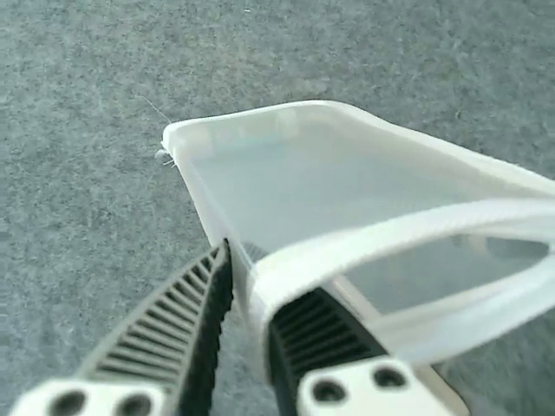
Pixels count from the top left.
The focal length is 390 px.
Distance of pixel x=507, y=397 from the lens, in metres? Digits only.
0.243

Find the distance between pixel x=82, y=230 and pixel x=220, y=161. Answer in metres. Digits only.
0.096

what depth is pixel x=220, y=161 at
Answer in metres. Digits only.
0.240

